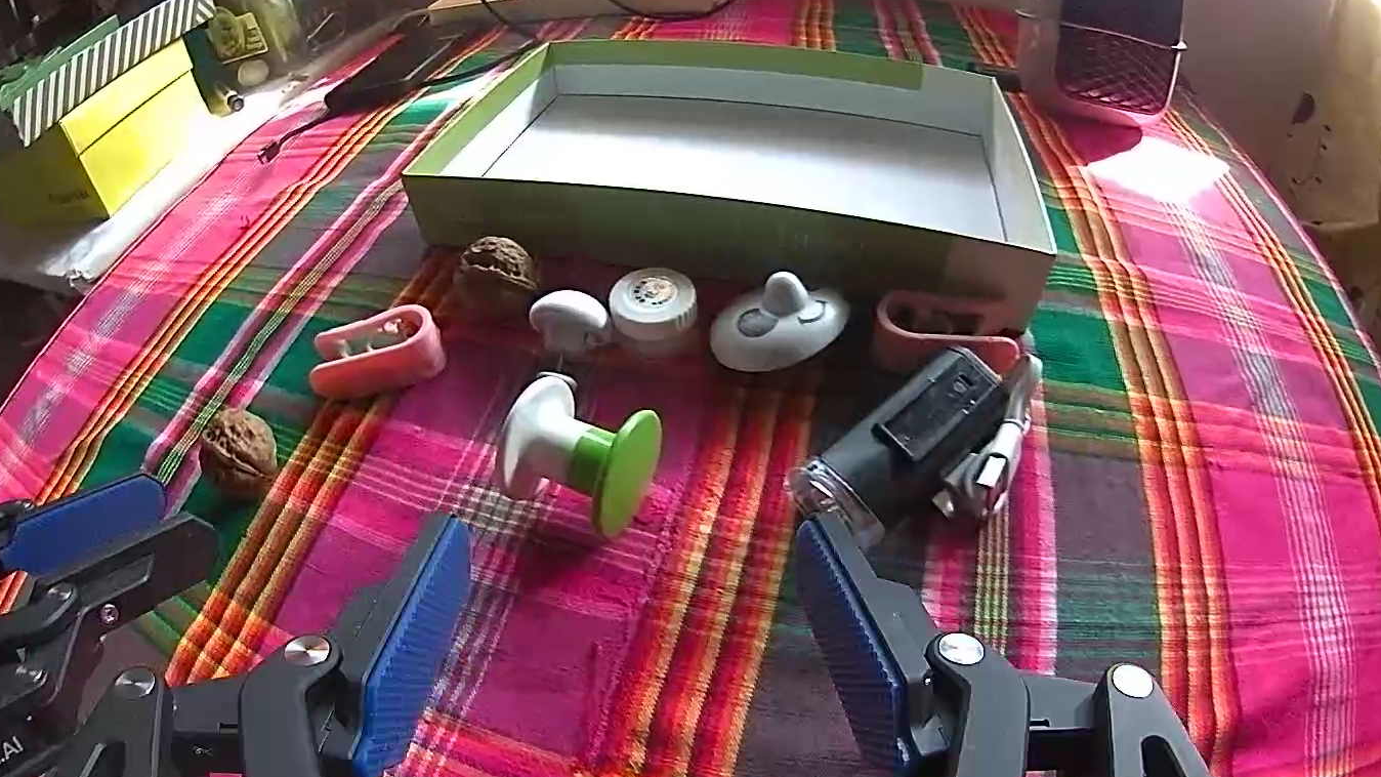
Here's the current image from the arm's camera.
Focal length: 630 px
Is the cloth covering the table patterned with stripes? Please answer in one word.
Yes

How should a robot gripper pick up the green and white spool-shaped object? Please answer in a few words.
Grip its narrow middle gently.

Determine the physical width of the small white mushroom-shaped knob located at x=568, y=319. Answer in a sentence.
I'd put it at 2.2 centimetres.

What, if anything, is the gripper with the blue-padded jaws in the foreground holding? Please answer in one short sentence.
The gripper is not holding anything.

